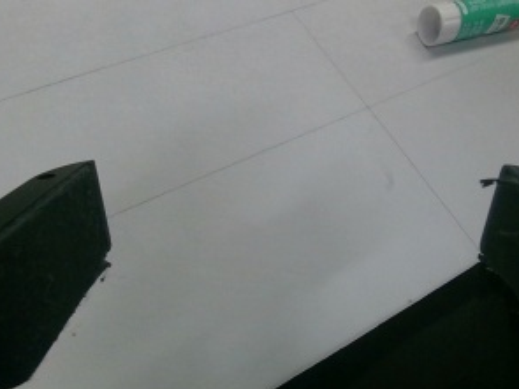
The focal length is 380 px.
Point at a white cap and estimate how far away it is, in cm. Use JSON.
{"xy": [438, 22], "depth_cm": 24.4}
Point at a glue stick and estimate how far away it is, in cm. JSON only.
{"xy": [461, 20], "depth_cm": 24.4}
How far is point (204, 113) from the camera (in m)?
0.220
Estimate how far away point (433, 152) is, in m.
0.225
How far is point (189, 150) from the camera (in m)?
0.209
